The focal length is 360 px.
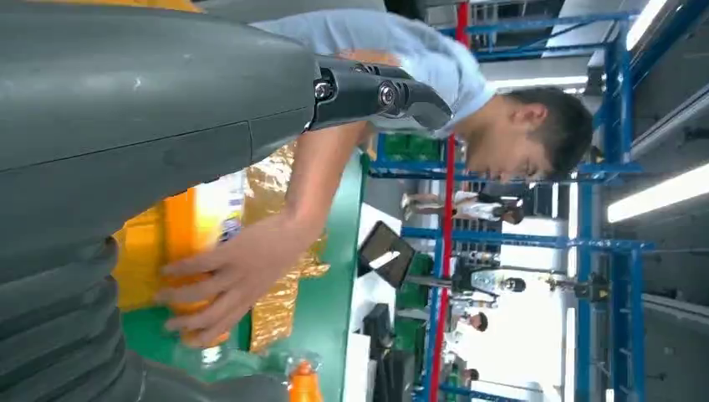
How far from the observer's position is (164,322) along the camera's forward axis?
37.9 cm

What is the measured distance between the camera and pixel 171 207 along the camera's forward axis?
363 millimetres

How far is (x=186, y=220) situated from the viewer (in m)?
0.37

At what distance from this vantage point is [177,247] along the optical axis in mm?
370

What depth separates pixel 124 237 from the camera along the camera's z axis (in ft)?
1.07
